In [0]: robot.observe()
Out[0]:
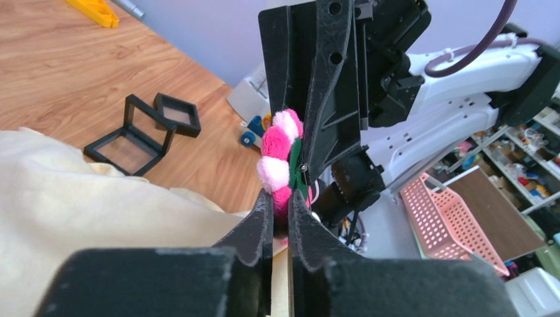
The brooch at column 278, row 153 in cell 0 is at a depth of 129mm.
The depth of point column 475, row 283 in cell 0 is 33mm.
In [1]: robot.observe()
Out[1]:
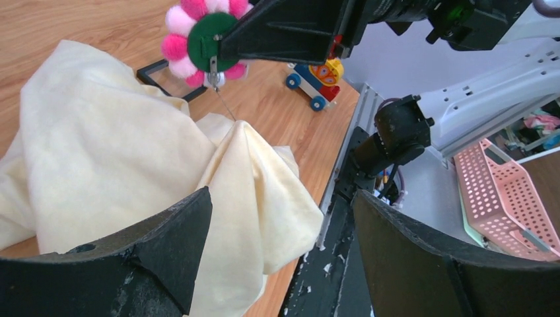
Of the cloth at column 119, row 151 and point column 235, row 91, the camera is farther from point column 235, row 91.
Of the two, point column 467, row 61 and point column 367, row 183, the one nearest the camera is point column 367, row 183.
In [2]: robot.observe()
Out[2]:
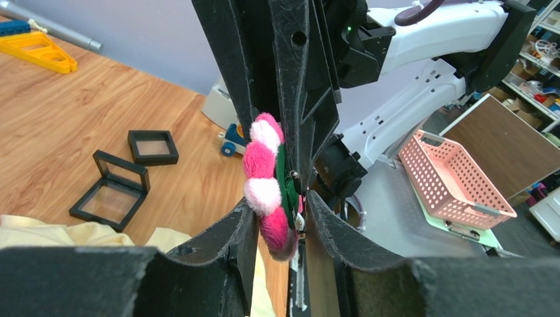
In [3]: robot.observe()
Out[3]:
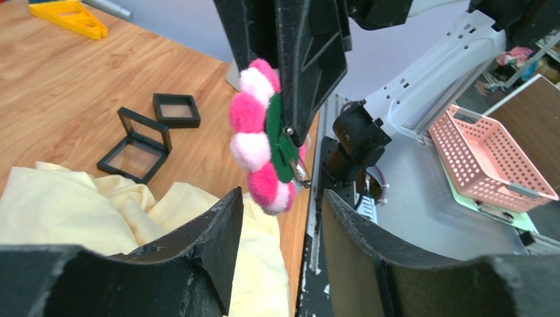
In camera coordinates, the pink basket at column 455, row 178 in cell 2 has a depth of 870mm.
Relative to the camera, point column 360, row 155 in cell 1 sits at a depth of 510mm.
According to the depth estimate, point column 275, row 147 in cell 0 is 129mm from the camera.
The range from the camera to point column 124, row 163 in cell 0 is 366mm.
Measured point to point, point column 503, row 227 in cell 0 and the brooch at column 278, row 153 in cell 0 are 3772mm apart.
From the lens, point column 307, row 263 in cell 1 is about 366mm away.
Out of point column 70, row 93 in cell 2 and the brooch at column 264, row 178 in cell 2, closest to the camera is the brooch at column 264, row 178 in cell 2.
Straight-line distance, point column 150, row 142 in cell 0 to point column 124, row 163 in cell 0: 50mm.
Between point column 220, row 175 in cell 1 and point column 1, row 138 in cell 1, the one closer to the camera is point column 220, row 175 in cell 1.
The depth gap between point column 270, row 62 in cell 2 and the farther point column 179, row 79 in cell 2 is 566mm.
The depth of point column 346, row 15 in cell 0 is 175mm.
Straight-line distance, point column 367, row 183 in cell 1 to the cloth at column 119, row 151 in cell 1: 409mm.
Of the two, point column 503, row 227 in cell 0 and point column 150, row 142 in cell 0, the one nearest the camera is point column 150, row 142 in cell 0.
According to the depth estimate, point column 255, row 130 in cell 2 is 123mm from the camera.
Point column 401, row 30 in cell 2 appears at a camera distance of 300mm.
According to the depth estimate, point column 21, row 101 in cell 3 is 417mm from the camera.
